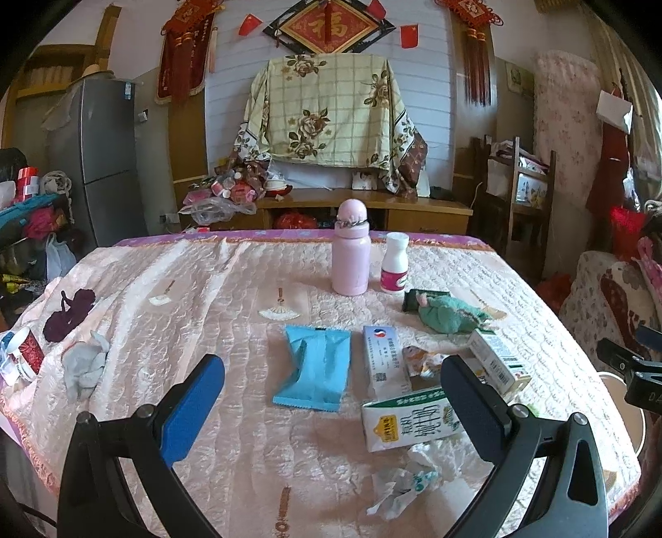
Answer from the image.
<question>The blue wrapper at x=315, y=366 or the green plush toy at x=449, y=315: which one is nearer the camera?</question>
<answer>The blue wrapper</answer>
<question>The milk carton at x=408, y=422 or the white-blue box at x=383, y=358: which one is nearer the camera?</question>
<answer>The milk carton</answer>
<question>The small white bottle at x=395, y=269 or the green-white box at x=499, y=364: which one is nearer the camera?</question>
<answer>The green-white box</answer>
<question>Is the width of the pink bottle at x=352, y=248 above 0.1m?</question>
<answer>No</answer>
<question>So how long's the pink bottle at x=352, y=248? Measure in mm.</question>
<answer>Roughly 171mm</answer>
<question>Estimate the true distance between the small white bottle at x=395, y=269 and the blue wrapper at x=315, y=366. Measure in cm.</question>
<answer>Roughly 24cm</answer>
